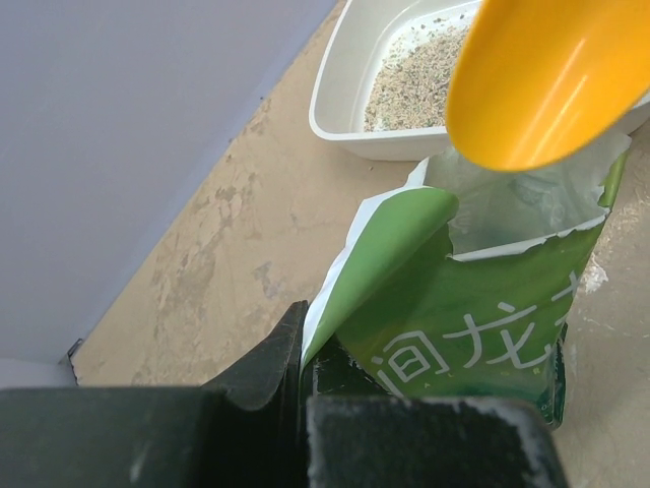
(1) How far does the camera sit from the scoop bowl at (543,75)? Roughly is fine.
Solution: The distance from the camera to the scoop bowl at (543,75) comes out to 13 centimeters.
(2) 7 centimeters: is pixel (451,112) farther than that from the camera? (Y/N)
Solution: Y
(3) Pixel (290,268) vs pixel (540,333): is the first one nearer the camera? (Y/N)
Solution: N
(4) What's the camera's distance to pixel (612,37)? Roughly is fine.
Solution: The distance from the camera to pixel (612,37) comes out to 12 centimeters.
(5) Can you tell me whether pixel (74,433) or pixel (149,337) is closer to the camera?
Solution: Measured from the camera, the closer of pixel (74,433) and pixel (149,337) is pixel (74,433).
(6) Depth estimate for pixel (291,223), please. Roughly is fine.
Solution: Pixel (291,223) appears at a camera distance of 53 centimeters.
(7) What's the as-the-crow-flies distance from pixel (74,433) to the scoop bowl at (543,75)? Roughly is fine.
Solution: The Euclidean distance from pixel (74,433) to the scoop bowl at (543,75) measures 16 centimeters.
